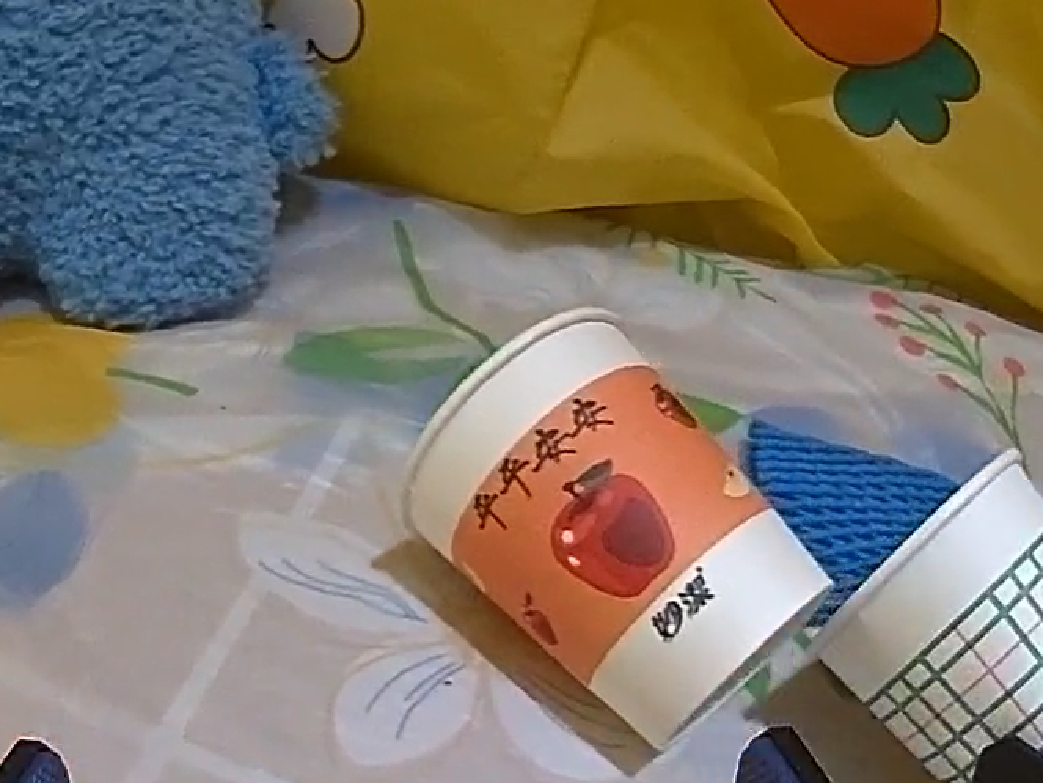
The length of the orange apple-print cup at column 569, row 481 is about 0.084 m.
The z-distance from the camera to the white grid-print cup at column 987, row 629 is 0.163 m.
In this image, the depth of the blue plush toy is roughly 0.256 m.
